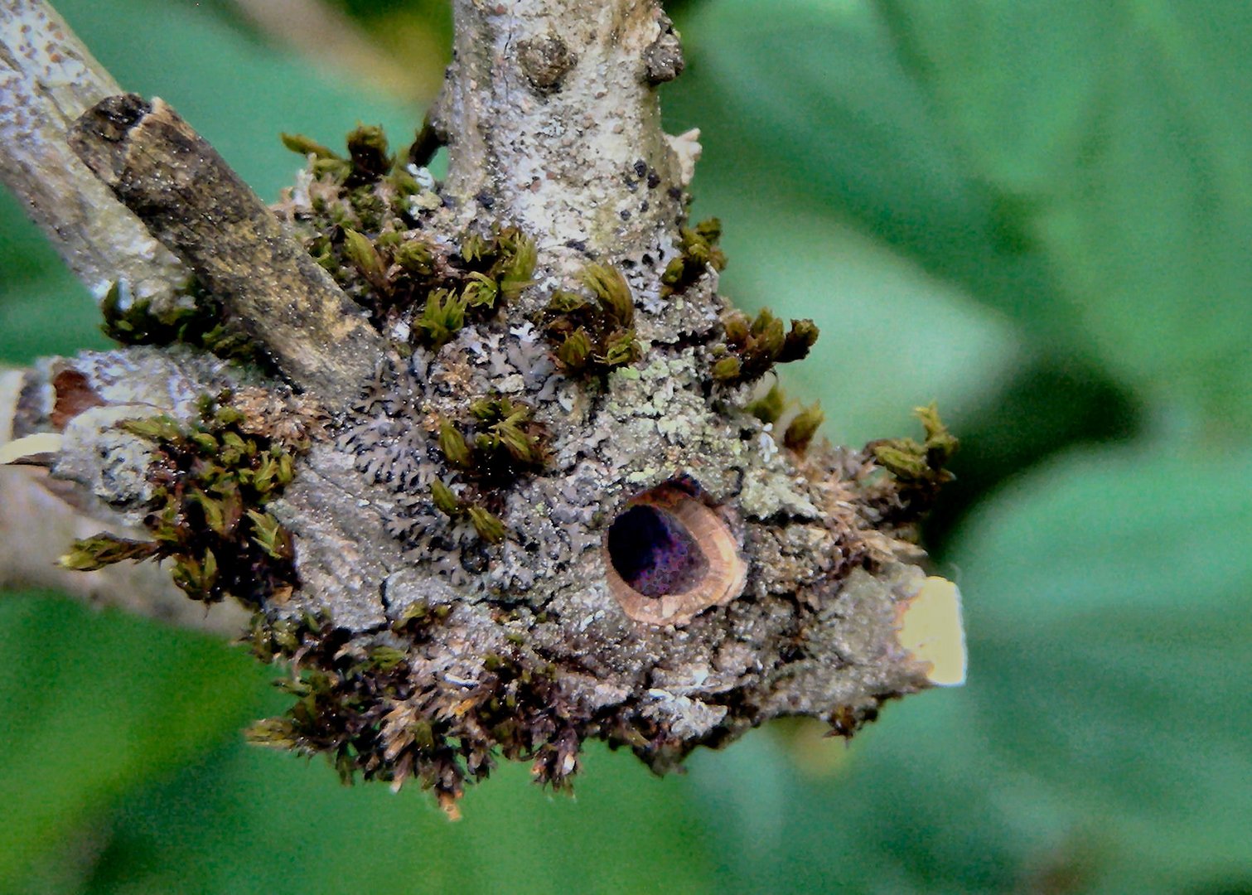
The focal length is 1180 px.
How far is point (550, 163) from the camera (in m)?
0.068
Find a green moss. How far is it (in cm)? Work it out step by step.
Location: (210, 510)
Edge pixels: (202, 402), (219, 600)
Apparent size = √((219 - 202)² + (600 - 402)²) = 199 px
Real size ≈ 1.1 cm
Distance from the camera = focal length × real size / apparent size = 1180 × 1.1 / 199 = 6.5 cm
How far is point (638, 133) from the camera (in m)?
0.069
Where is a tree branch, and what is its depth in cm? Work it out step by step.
Location: (229, 244)
Edge pixels: (97, 104), (362, 384)
Apparent size = √((362 - 97)² + (384 - 104)²) = 386 px
Real size ≈ 2.0 cm
Distance from the camera = focal length × real size / apparent size = 1180 × 2.0 / 386 = 6.1 cm
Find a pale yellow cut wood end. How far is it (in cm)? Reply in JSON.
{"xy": [935, 631], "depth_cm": 7.0}
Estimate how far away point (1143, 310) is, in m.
0.080
